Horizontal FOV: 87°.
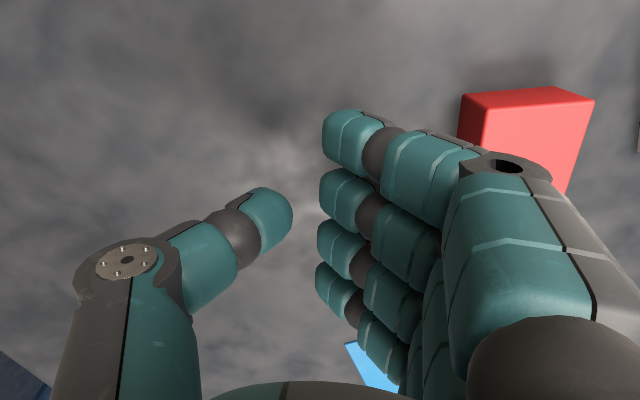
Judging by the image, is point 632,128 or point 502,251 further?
point 632,128

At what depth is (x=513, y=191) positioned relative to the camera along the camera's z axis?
7.9cm

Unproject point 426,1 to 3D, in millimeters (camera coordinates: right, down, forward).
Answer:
(56, -104, 176)

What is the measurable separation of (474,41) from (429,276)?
0.475 feet

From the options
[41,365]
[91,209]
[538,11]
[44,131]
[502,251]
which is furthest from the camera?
[41,365]

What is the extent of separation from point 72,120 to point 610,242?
15.21 inches

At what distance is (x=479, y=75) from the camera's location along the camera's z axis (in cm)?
19.5

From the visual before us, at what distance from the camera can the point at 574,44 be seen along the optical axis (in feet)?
0.616

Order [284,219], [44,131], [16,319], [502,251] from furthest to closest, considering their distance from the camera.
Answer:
[16,319] → [44,131] → [284,219] → [502,251]

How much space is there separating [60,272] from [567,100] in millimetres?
359

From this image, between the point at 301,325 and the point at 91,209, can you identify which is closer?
the point at 91,209

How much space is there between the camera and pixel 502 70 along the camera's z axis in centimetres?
19.4

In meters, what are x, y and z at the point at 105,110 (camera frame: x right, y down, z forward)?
(-0.128, -0.053, 0.201)

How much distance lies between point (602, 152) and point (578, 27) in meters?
0.086

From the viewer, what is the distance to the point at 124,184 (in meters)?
0.226

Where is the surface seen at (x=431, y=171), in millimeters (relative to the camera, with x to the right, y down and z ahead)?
(34, -9, 103)

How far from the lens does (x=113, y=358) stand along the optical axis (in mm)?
80

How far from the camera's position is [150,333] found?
0.089 meters

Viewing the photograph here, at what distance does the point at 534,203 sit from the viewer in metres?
0.074

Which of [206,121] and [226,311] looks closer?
[206,121]

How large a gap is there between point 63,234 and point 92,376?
21.7cm

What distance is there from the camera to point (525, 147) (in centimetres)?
18.1

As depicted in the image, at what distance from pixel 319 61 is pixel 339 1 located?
0.101ft
